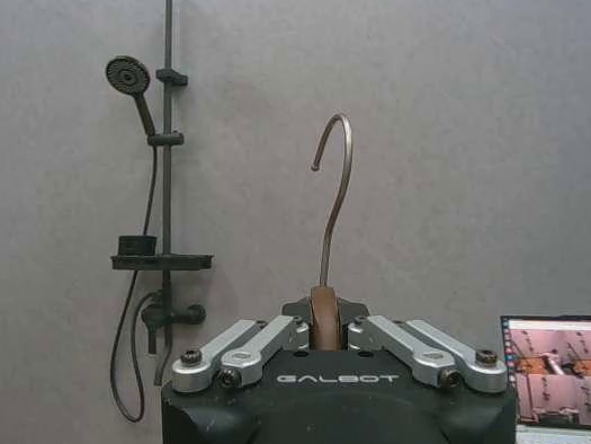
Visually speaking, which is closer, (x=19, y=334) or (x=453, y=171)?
(x=453, y=171)

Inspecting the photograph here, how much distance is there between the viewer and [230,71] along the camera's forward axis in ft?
4.407

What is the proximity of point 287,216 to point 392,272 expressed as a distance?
0.337 metres

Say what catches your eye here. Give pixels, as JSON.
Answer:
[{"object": "metal hook", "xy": [339, 196]}]

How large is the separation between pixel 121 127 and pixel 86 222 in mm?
330

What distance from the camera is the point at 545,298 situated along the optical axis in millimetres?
1140

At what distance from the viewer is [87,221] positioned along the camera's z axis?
1448 millimetres

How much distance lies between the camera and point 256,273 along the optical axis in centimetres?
131.7

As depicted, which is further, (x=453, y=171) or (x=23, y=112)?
(x=23, y=112)

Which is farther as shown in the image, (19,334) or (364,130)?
(19,334)

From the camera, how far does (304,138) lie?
4.225ft

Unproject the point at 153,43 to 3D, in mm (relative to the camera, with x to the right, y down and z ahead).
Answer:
(-454, -573, 1403)

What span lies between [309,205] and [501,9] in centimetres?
75.0

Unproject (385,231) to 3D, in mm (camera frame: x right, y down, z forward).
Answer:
(252, 26, 1233)

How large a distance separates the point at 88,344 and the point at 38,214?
0.466m

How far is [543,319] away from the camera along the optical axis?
3.219 feet

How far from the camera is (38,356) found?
1483 mm

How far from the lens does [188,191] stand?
136.9 cm
